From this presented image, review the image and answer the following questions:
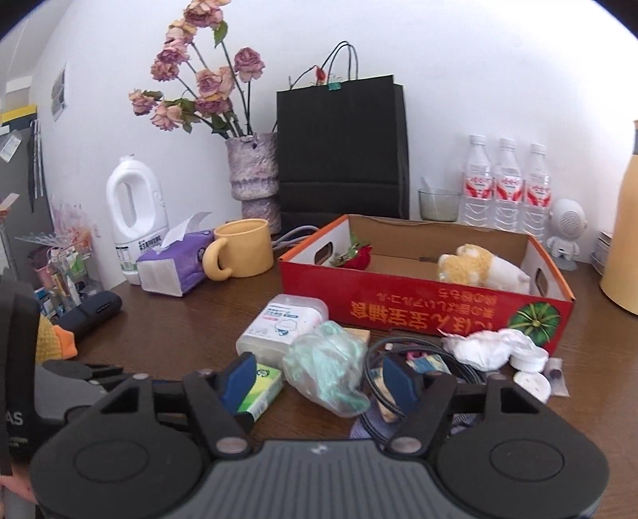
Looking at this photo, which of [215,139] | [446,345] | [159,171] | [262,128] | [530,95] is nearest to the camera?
[446,345]

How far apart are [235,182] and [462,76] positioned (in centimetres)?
54.6

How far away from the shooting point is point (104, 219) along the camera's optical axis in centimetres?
122.1

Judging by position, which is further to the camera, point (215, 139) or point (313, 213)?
point (215, 139)

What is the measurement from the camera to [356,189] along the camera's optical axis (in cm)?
52.7

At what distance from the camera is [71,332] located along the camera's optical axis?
0.947ft

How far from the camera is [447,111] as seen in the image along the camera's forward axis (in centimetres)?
47.8

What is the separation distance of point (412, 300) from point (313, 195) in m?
0.361

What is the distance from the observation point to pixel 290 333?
26.4 centimetres

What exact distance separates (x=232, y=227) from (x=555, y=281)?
1.668 feet

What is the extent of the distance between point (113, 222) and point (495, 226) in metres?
0.714

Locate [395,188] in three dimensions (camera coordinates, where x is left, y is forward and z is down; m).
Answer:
(-0.132, 0.490, -0.176)

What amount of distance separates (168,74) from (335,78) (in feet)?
1.258

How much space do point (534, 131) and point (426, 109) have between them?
9.12 inches

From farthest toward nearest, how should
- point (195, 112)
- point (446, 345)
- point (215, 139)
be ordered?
1. point (215, 139)
2. point (195, 112)
3. point (446, 345)

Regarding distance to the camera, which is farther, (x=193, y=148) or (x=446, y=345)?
(x=193, y=148)

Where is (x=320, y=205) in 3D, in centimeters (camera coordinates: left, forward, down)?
(0.0, 57.3, -16.5)

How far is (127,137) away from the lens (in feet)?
2.958

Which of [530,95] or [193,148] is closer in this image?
[530,95]

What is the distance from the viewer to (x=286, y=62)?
55.6cm

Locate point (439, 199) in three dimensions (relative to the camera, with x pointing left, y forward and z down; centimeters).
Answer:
(-22.7, 51.9, -17.0)

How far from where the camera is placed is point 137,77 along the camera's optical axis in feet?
2.485

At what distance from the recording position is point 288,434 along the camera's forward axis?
21.2cm
